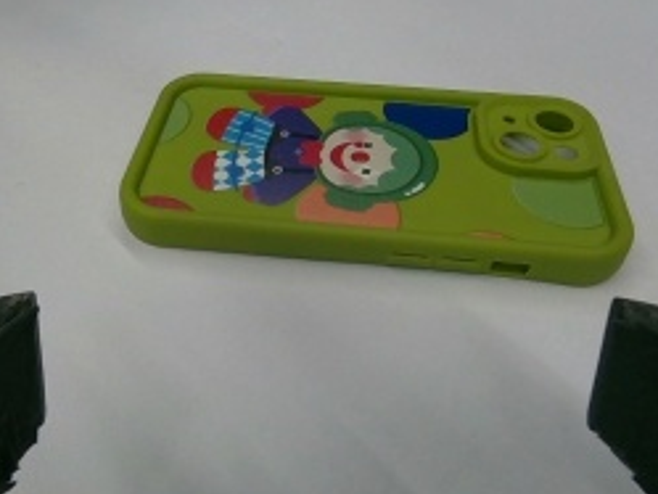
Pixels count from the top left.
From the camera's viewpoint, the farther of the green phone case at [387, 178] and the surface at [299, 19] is the surface at [299, 19].
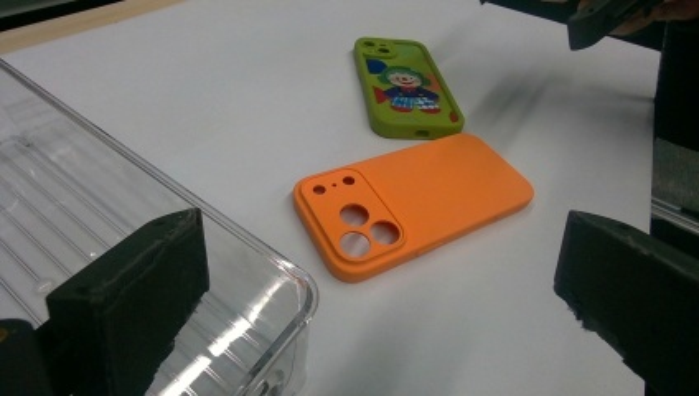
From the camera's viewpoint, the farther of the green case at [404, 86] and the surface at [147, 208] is the green case at [404, 86].
